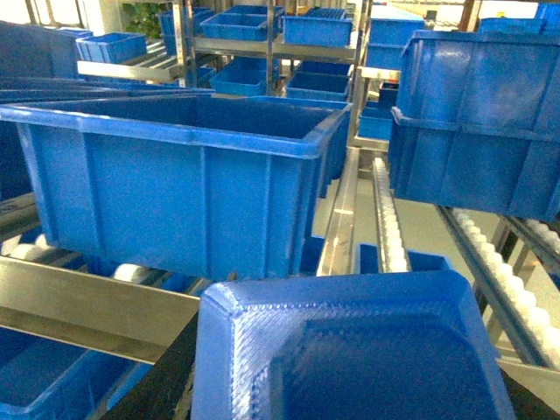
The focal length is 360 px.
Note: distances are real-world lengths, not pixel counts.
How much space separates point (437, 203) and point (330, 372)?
748 mm

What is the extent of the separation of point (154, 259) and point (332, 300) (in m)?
0.38

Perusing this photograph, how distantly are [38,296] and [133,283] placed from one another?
4.97 inches

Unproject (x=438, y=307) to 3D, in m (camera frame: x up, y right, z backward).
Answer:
(-0.017, 0.029, -0.068)

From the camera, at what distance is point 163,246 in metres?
0.40

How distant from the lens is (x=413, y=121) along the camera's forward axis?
0.70 meters

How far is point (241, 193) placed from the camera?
353 millimetres

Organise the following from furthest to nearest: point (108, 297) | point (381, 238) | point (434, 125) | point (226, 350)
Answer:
point (434, 125), point (381, 238), point (108, 297), point (226, 350)

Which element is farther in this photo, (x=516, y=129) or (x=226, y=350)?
(x=516, y=129)

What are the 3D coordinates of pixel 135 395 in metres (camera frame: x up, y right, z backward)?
(-0.035, -0.030, -0.069)

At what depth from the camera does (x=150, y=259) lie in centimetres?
40.9

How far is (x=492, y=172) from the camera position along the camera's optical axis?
0.70 meters

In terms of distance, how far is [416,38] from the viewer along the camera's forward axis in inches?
25.76

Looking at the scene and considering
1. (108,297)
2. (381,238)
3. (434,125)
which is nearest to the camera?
(108,297)

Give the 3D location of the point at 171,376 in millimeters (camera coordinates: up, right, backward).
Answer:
(-34, -25, -77)

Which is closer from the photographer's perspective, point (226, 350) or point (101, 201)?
point (226, 350)

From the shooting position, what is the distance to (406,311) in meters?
0.07

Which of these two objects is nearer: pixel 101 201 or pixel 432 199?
pixel 101 201

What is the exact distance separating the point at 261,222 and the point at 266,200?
0.087 ft

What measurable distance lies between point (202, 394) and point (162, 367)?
0.01 metres

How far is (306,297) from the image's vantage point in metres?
0.07

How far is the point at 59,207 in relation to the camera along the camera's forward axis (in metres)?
0.42

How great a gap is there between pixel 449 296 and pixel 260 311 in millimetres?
37
